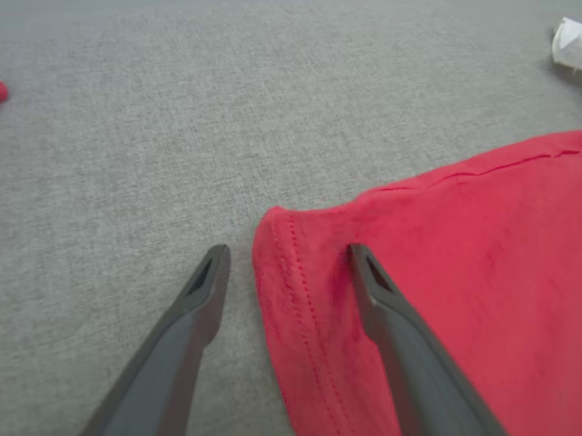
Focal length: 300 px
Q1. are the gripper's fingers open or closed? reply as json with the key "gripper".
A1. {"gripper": "open"}

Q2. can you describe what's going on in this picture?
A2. a two-fingered gripper is reaching in from the bottom, over the corner of a piece of red fabric. the fabric lies on a plain grey surface. there's a bit of something white at the top right and a small bit of red at the left edge.

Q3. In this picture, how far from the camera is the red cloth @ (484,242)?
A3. approximately 13.1 cm

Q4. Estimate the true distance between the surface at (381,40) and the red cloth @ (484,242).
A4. approximately 14.6 cm

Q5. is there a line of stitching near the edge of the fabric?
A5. yes, there is

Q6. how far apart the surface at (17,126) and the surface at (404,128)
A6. approximately 17.8 cm

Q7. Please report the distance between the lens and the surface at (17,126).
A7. approximately 12.2 cm

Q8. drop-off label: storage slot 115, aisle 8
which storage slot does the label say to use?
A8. slot 115

